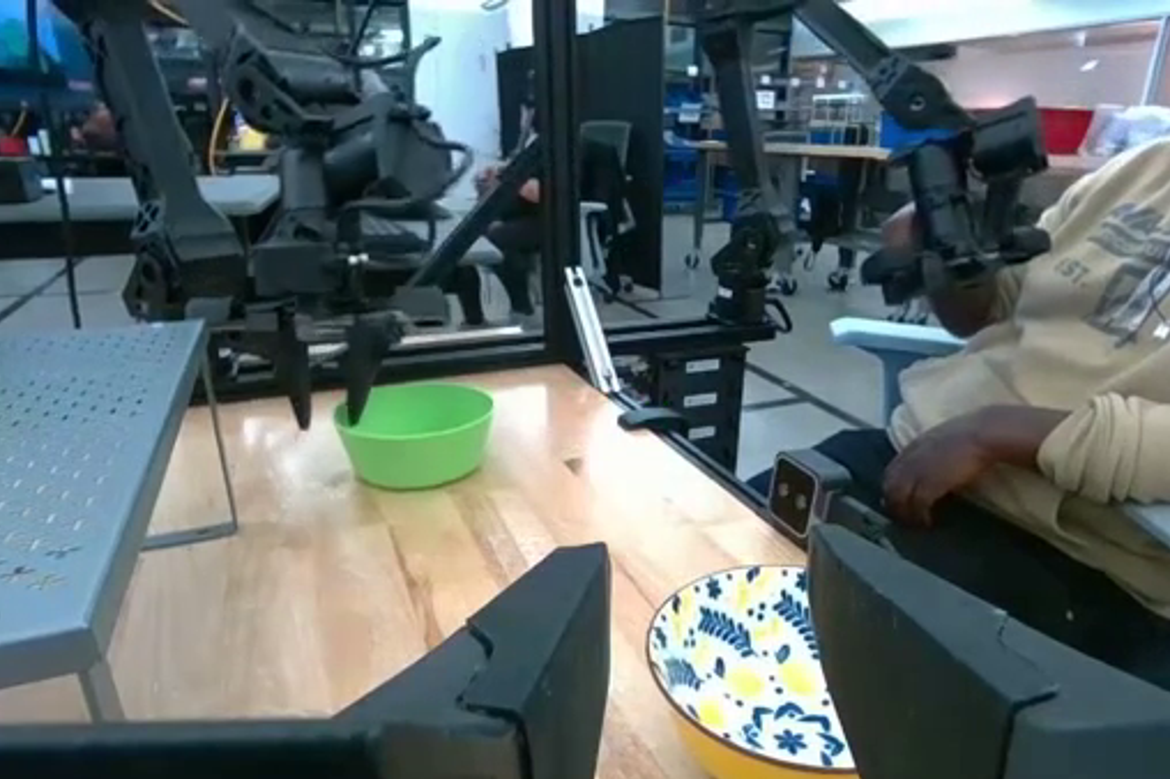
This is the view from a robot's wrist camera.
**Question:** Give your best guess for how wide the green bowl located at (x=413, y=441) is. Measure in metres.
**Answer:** Around 0.10 m.

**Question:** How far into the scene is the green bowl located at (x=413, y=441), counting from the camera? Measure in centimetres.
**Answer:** Around 52 cm.

